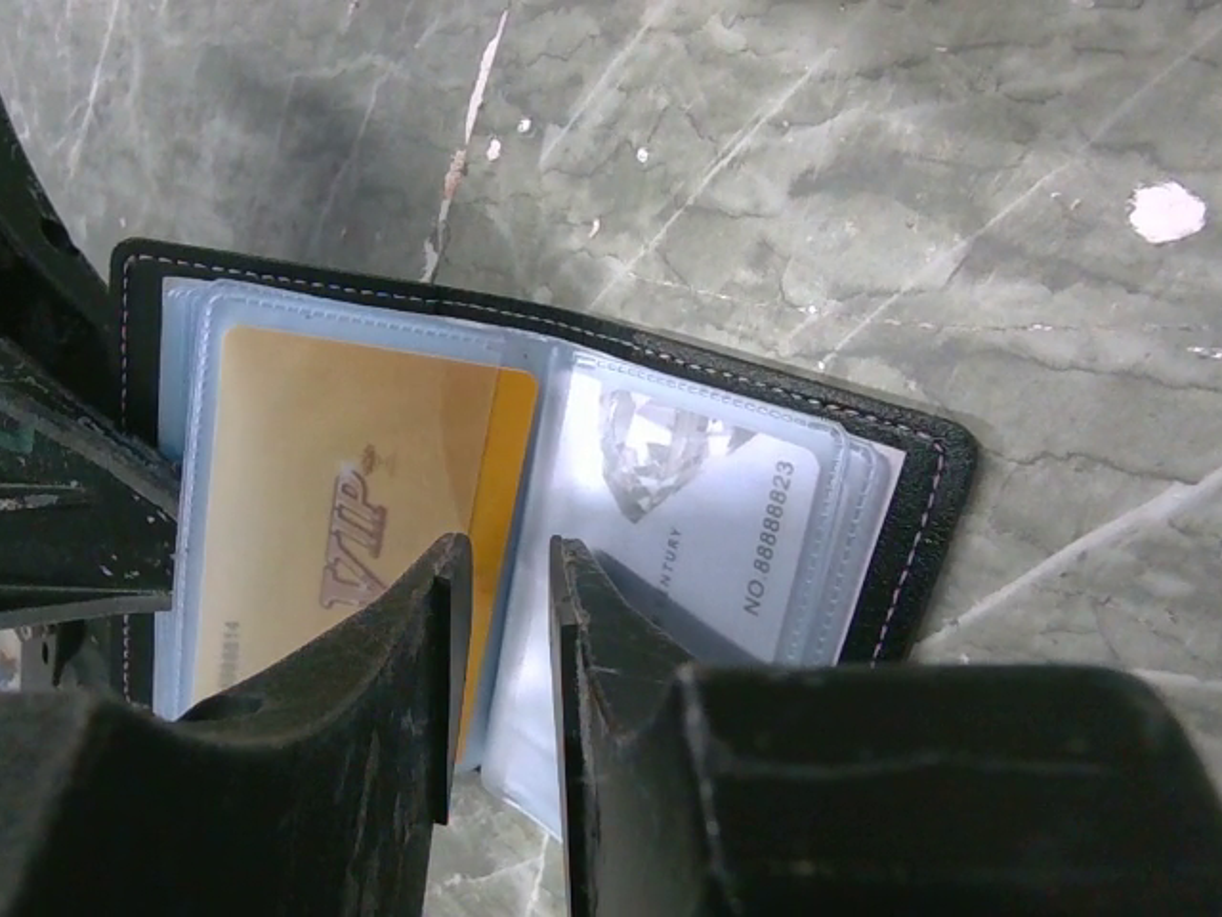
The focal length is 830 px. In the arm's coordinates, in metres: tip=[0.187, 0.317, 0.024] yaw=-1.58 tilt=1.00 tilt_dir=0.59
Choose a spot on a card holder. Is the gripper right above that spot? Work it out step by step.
Card holder: pixel (760, 491)
Going straight down, the gripper lands at: (572, 542)
Error right in the image ≈ 0.043 m
Error up in the image ≈ 0.014 m
Image right, in the arm's axes = (cos(yaw), sin(yaw)) = (cos(-1.58), sin(-1.58)) = (-0.009, -1.000)
Image up, in the arm's axes = (-sin(yaw), cos(yaw)) = (1.000, -0.009)
Move = error right · image right + error up · image up = 0.043 · (-0.009, -1.000) + 0.014 · (1.000, -0.009) = (0.014, -0.043) m
New position = tip + move = (0.187, 0.317) + (0.014, -0.043) = (0.201, 0.274) m
Distance to move = √(0.014² + (-0.043)²) = 0.045 m
Lined up (within 0.02 m)? 0.045 ≥ 0.02, so no
